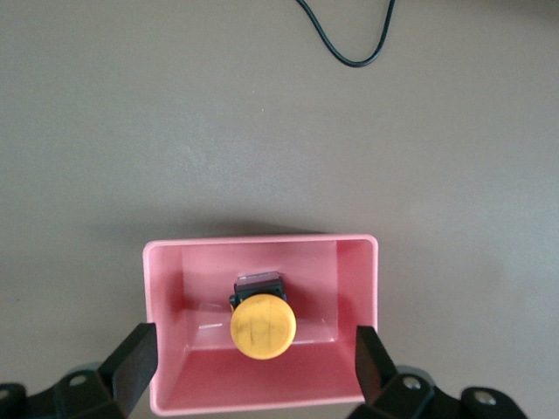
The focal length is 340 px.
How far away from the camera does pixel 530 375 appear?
306mm

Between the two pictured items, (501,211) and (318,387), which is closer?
(318,387)

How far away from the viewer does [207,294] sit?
273mm

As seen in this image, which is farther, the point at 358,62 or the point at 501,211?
the point at 501,211

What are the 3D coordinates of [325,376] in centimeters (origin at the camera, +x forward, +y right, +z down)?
(24.4, 3.2, 12.0)

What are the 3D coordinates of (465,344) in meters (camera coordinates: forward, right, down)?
(0.299, 0.164, 0.119)

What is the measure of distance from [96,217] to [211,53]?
0.520 feet

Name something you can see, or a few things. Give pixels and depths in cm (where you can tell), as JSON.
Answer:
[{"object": "yellow button", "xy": [262, 327], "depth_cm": 19.8}, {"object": "bin", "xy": [262, 241]}]

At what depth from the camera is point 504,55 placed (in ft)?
0.953

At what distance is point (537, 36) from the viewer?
293mm

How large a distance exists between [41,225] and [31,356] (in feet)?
0.340

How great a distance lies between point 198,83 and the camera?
26.7cm

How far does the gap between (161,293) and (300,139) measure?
0.158 metres

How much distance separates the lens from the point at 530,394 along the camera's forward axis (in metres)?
0.307

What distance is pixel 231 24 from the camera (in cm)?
26.8

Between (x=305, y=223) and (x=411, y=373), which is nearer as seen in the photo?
(x=411, y=373)

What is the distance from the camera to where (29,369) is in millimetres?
264

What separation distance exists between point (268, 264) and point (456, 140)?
0.631ft
